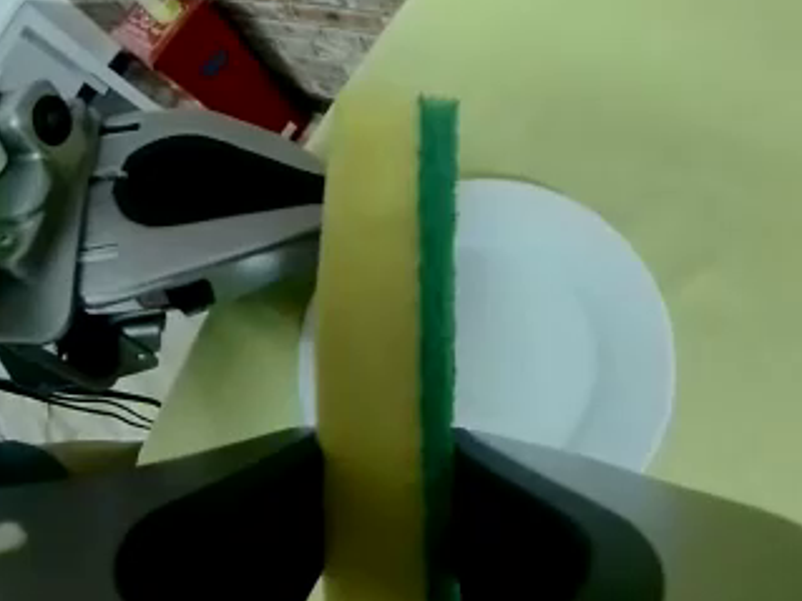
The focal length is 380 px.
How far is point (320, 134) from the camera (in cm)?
21.4
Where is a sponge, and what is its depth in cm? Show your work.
Position in the image: (385, 277)
Edges: (317, 383), (453, 383)
Apparent size = 453 − 317 = 136 px
Real size ≈ 3.3 cm
Distance from the camera = focal length × real size / apparent size = 380 × 3.3 / 136 = 9.2 cm
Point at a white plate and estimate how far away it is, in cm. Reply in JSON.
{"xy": [564, 335], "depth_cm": 14.6}
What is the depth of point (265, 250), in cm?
12.7
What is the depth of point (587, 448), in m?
0.129
